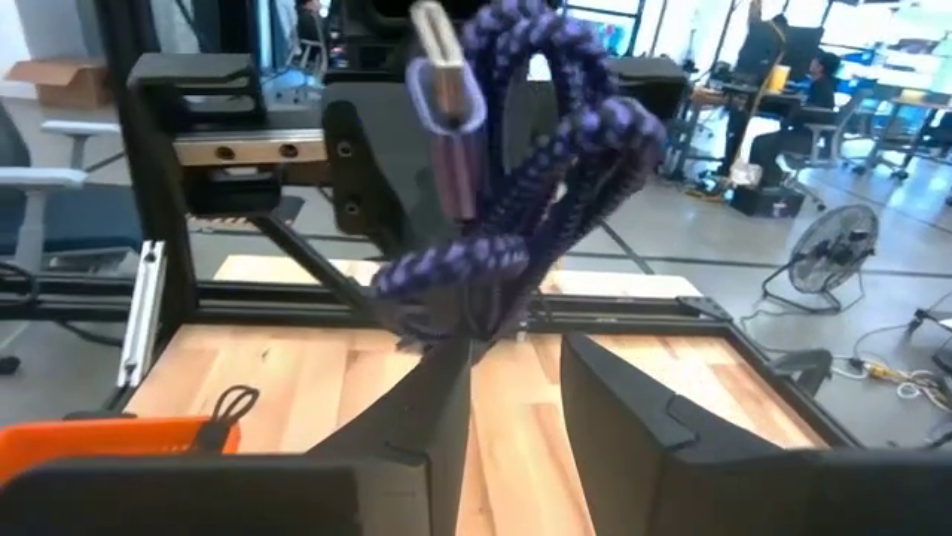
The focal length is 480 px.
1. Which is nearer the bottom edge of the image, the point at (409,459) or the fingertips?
the point at (409,459)
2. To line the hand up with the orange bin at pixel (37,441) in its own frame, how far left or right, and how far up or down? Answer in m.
left 0.315 and down 0.174
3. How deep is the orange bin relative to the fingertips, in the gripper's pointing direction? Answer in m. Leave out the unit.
0.176
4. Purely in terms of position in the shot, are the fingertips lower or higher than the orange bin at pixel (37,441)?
higher
